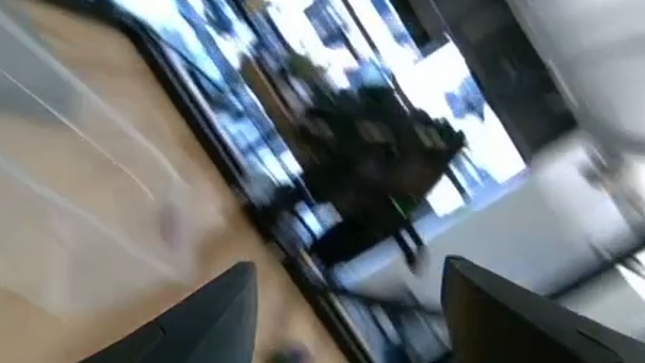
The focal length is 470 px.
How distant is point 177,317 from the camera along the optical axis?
0.07m

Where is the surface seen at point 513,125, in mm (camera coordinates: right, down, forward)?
(1409, -411, 3548)

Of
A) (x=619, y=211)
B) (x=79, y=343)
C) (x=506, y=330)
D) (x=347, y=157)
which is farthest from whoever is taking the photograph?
(x=619, y=211)

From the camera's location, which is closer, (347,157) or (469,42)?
(347,157)

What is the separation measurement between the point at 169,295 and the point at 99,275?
0.477 ft

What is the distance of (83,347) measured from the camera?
28.4cm

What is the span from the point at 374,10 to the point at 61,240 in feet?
11.64

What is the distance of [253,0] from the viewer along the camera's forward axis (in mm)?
3475

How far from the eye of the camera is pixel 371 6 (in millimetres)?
3506

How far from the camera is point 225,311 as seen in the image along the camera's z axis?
0.253 feet

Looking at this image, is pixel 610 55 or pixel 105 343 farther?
pixel 610 55

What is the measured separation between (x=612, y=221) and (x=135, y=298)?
155.94 inches

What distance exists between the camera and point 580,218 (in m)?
3.60

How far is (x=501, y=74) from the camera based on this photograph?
3518 mm

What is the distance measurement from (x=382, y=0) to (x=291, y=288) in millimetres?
3197

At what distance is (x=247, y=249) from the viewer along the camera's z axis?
2.095 feet

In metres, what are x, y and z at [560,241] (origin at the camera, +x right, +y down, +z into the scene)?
(1.810, 0.463, 3.638)

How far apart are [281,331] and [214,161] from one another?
0.29 m

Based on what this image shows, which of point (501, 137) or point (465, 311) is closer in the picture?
point (465, 311)

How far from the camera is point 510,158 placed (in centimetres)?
358.3

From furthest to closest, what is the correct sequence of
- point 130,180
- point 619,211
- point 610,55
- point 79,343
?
point 619,211 → point 610,55 → point 130,180 → point 79,343

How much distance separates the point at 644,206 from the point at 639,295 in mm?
625

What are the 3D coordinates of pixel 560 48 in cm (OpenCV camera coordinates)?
(161.1, -90.2, 328.0)
